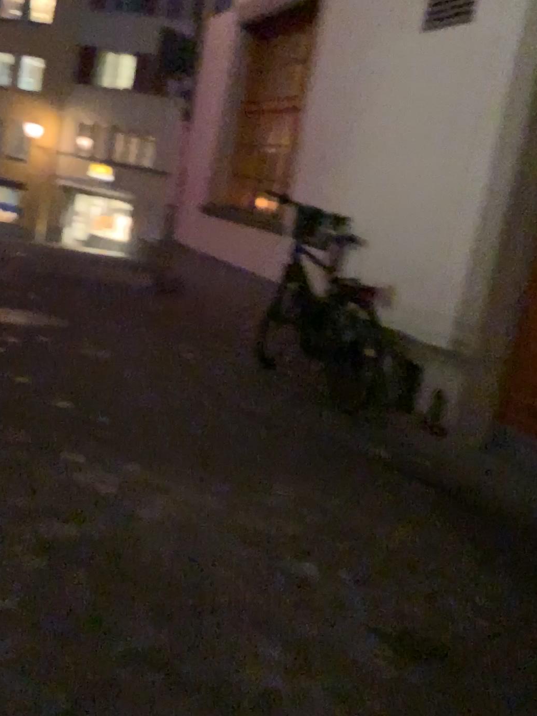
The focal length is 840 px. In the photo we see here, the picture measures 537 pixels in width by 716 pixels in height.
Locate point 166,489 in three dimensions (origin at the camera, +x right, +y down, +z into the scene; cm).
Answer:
(-40, 51, 330)

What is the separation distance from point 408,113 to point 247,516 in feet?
9.14

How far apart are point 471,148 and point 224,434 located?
6.35 feet

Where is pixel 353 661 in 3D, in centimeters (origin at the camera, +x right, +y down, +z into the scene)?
(23, 81, 229)

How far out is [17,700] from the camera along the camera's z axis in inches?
76.0

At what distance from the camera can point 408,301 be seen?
15.3ft

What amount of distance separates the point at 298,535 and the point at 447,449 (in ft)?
4.93

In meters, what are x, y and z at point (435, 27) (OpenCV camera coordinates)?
(0.95, -1.88, 4.64)

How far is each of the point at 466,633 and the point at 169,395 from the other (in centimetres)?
246

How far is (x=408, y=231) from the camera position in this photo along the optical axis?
4.74 meters

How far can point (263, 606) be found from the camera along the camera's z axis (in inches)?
98.9

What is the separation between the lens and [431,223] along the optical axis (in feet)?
14.9

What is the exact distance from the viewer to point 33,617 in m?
2.25

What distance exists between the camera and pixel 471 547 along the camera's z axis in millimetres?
3204

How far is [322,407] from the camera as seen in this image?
488 centimetres

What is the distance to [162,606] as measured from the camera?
242 centimetres
